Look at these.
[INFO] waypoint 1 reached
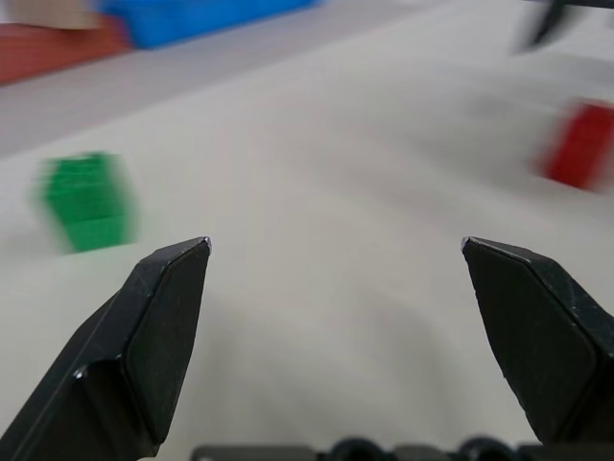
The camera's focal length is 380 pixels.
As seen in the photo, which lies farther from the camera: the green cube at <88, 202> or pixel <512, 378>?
The green cube at <88, 202>.
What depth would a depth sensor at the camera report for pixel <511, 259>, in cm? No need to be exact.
Roughly 8 centimetres.
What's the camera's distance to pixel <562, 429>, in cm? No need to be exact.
Roughly 7 centimetres.
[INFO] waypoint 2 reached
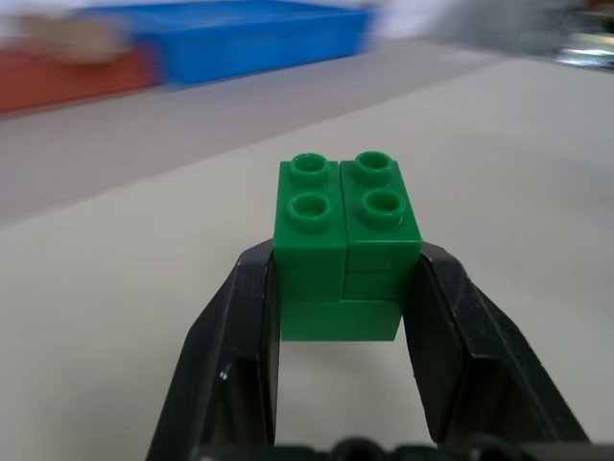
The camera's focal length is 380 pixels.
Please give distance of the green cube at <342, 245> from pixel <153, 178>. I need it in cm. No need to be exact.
Roughly 20 centimetres.
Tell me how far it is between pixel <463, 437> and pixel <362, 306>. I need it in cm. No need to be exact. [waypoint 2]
Roughly 3 centimetres.
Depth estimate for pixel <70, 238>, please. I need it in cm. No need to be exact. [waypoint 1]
Roughly 19 centimetres.
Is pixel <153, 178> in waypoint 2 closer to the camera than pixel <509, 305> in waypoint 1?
Nope.
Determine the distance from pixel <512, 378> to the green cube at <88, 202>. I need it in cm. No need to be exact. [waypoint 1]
Roughly 18 centimetres.
